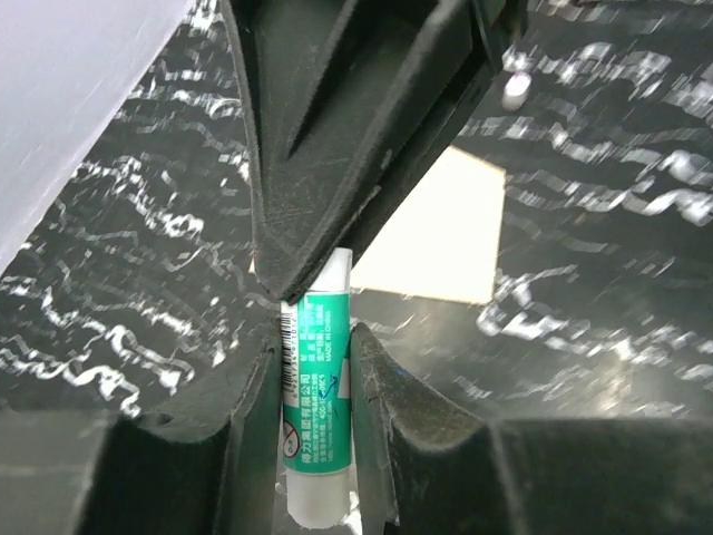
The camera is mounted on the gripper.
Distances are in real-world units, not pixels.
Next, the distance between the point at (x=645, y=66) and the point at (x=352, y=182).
0.504 metres
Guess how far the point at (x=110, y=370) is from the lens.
0.433 metres
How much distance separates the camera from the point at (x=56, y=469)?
0.030 metres
